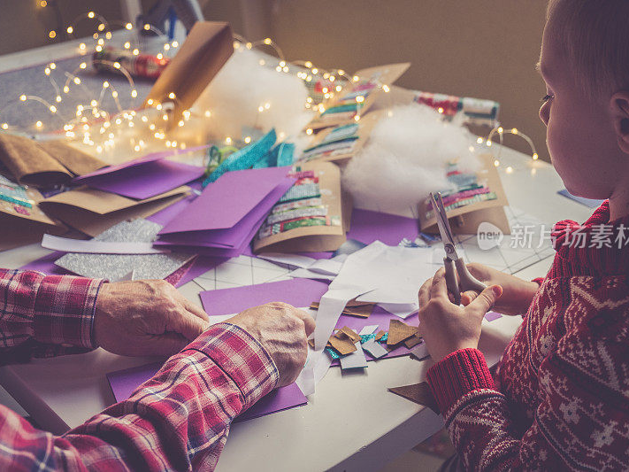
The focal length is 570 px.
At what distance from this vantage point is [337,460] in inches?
21.3

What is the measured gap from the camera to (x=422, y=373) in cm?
65

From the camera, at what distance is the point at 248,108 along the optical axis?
126cm

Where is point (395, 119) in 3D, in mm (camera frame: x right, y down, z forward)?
(151, -217, 1060)

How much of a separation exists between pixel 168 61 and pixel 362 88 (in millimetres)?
642

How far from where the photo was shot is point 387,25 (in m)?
2.22

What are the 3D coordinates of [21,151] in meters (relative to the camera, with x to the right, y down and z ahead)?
(-0.53, -0.15, 1.02)

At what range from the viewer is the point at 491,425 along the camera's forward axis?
57 cm

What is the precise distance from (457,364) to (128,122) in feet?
3.30

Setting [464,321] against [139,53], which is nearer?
[464,321]

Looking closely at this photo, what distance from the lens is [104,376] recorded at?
2.12ft

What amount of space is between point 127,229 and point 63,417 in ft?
1.24

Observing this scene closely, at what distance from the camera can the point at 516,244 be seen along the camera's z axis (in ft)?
2.90

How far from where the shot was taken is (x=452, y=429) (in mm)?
591

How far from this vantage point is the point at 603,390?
0.48 metres

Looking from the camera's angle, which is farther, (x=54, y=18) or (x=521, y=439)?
(x=54, y=18)

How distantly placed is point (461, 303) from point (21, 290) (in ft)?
1.76

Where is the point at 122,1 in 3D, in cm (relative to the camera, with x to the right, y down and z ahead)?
(-89, -108, 263)

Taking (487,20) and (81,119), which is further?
(487,20)

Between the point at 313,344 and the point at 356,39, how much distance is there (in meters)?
1.97

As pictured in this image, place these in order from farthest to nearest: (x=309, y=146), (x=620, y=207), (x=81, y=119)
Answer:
1. (x=81, y=119)
2. (x=309, y=146)
3. (x=620, y=207)

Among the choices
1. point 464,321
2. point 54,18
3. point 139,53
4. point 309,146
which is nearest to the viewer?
point 464,321

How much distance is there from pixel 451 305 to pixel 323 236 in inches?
10.7
